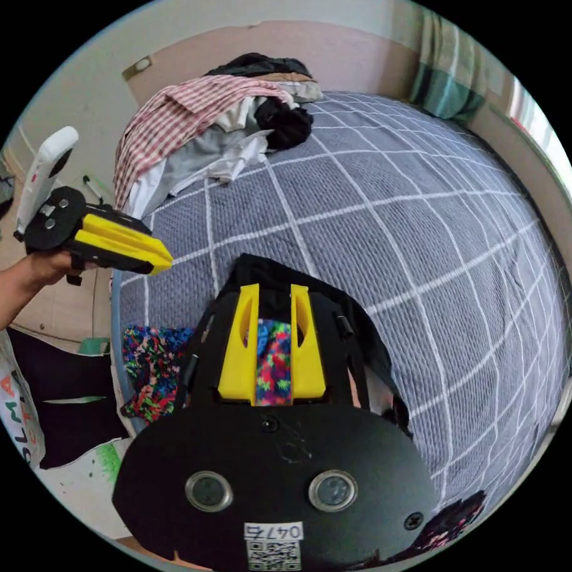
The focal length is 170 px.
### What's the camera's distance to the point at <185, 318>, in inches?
9.2 inches

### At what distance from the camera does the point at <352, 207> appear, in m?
0.273 meters

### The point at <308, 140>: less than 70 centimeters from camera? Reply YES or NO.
YES

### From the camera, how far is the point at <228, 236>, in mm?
271 millimeters

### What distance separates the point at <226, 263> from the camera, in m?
0.257 meters

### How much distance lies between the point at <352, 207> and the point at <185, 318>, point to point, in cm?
32.7 centimeters

